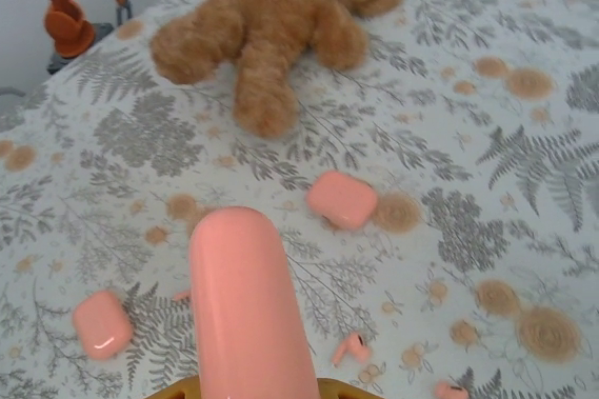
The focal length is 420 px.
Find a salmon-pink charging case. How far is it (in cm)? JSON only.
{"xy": [260, 397], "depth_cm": 6.9}
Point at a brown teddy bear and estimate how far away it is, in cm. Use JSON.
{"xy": [263, 36], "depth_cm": 42.7}
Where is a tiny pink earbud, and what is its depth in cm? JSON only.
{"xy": [453, 395], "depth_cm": 28.4}
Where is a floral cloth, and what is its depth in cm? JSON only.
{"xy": [78, 195], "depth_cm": 46.0}
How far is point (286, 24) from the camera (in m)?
0.431
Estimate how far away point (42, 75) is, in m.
0.639
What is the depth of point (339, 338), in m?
0.330
